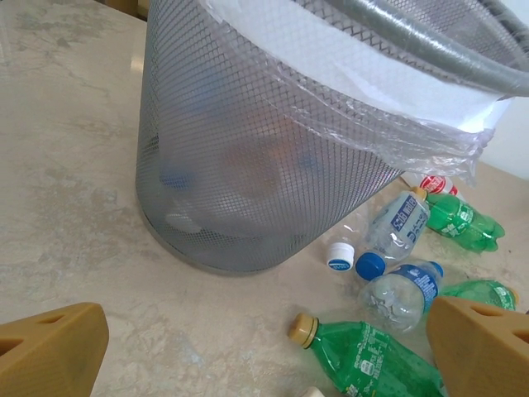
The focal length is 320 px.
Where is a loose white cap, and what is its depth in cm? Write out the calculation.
Pixel: (339, 257)
Edges: (338, 271), (341, 243)
Apparent span = sqrt((341 - 338)^2 + (271 - 243)^2) = 28 px
Actual span ≈ 3.4 cm
Distance = focal length * actual span / apparent span = 320 * 3.4 / 28 = 38.9 cm
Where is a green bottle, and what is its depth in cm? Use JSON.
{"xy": [372, 360], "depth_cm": 31.0}
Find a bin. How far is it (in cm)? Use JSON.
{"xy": [249, 165], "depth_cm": 19.8}
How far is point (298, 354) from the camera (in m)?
0.33
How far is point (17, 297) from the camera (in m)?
0.26
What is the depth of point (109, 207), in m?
0.33
